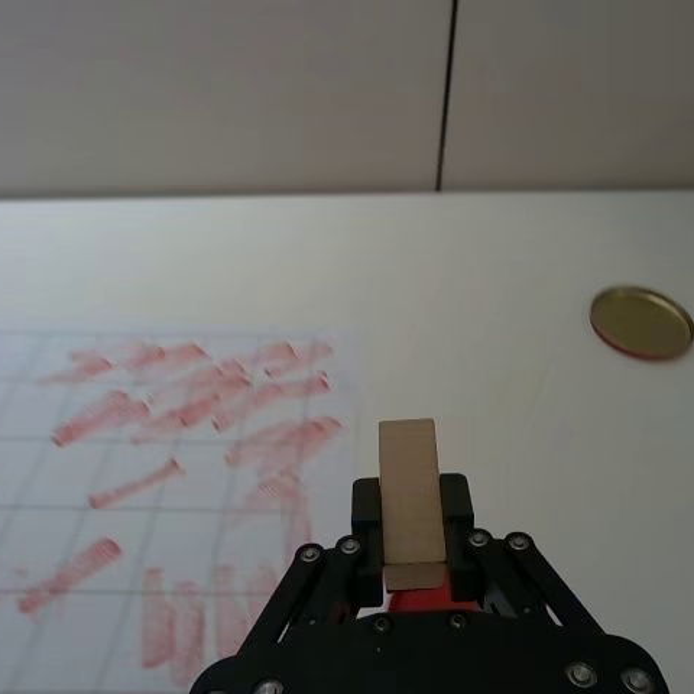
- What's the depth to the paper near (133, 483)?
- 11.0 inches
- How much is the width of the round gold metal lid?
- 2.6 inches
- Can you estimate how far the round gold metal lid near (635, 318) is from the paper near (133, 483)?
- 12.3 inches
